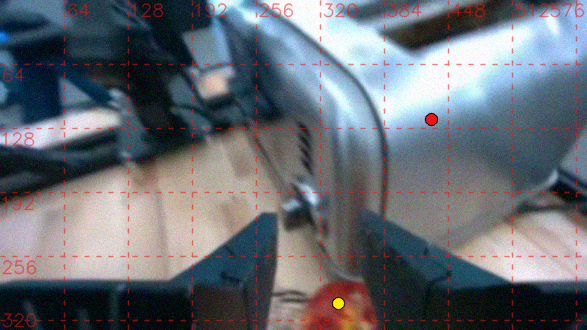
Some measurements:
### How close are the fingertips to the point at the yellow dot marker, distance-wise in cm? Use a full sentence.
The point at the yellow dot marker sits 8.9 cm from the gripper's fingertips.

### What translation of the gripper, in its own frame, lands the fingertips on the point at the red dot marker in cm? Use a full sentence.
Reaching the point at the red dot marker means the fingers travel 6.4 cm to the right, 2.4 cm up and 6.2 cm forward.

